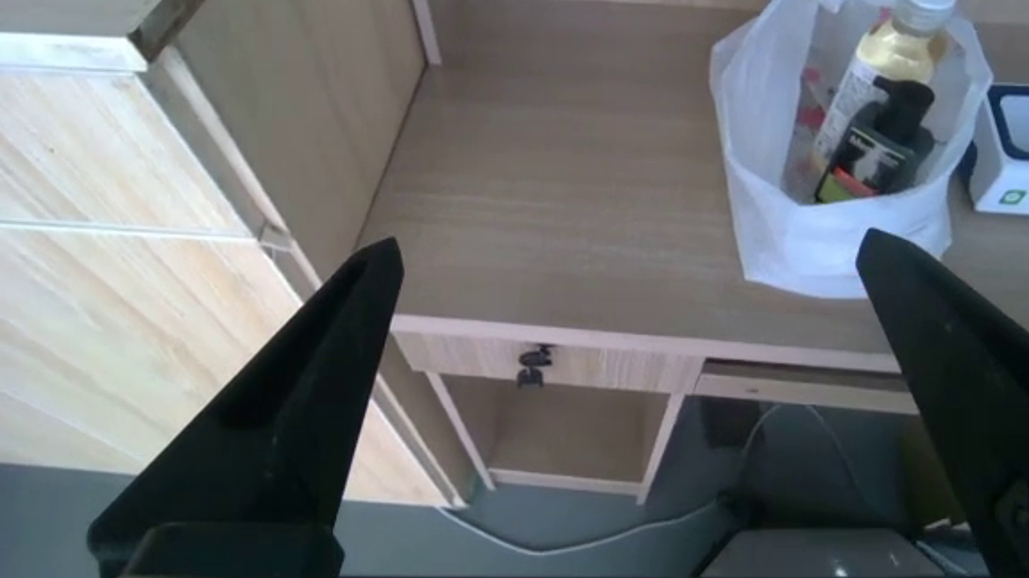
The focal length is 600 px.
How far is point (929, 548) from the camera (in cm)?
100.5
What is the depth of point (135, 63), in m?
0.27
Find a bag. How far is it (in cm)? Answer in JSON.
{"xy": [790, 51], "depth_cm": 54.7}
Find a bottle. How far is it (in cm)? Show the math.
Pixel: (884, 149)
Edges: (847, 130), (917, 167)
Apparent span = √((917 - 847)² + (167 - 130)²) = 79 px
Real span ≈ 5.9 cm
Depth = focal length · real span / apparent span = 600 · 5.9 / 79 = 44.8 cm
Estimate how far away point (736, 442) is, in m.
1.10
